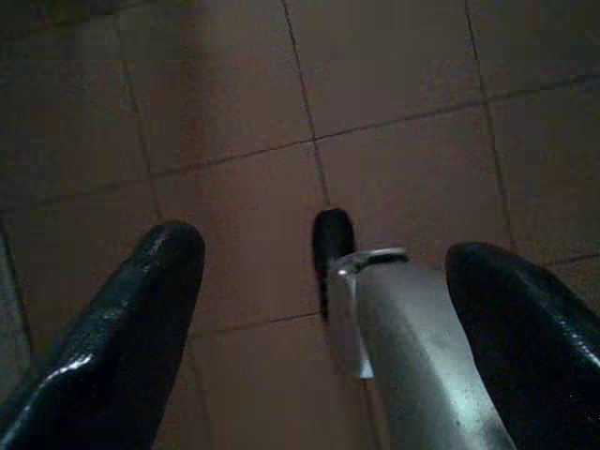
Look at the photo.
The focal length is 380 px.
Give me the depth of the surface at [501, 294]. The surface at [501, 294] is at a depth of 0.077 metres.
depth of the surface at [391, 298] The surface at [391, 298] appears at a camera distance of 0.194 metres.
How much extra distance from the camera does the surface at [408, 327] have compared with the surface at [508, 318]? Depth-wise, the surface at [408, 327] exceeds the surface at [508, 318] by 0.092 metres.
